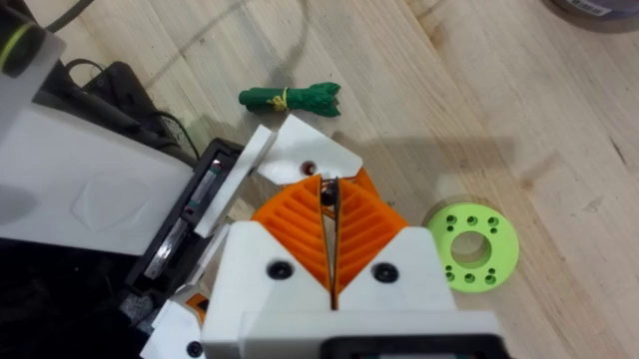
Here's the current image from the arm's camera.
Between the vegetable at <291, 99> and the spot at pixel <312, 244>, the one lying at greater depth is the vegetable at <291, 99>.
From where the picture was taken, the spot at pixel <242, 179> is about 8 inches away.
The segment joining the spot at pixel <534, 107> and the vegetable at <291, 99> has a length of 9 inches.
